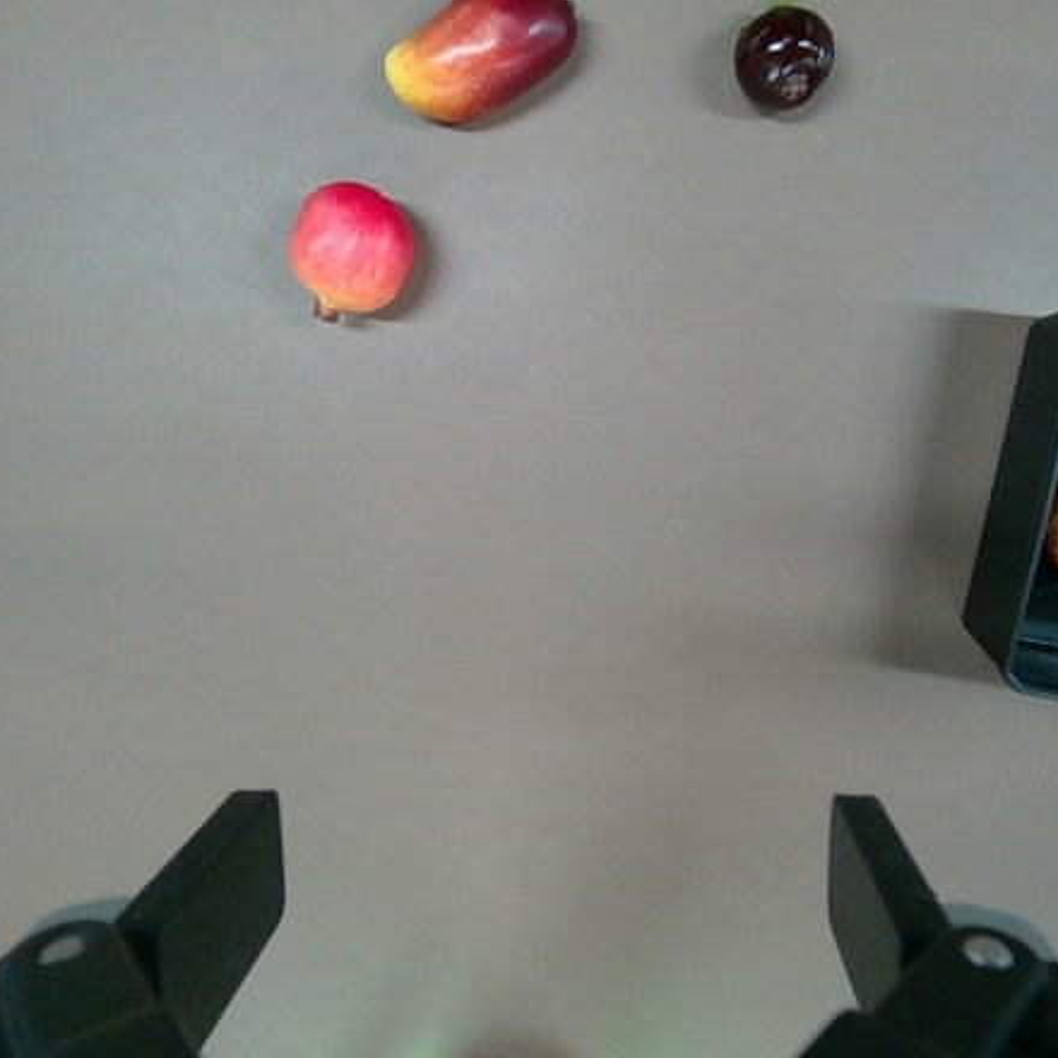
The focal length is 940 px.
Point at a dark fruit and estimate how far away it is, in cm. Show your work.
Position in the image: (785, 49)
Edge pixels: (746, 94), (820, 19)
Span in pixels = √((820 − 746)² + (94 − 19)²) = 105 px
Actual span ≈ 6.0 cm
Distance from the camera = focal length × actual span / span in pixels = 940 × 6.0 / 105 = 53.7 cm
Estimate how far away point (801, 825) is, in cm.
68.1
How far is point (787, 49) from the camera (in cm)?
55.8
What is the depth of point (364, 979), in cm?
70.8
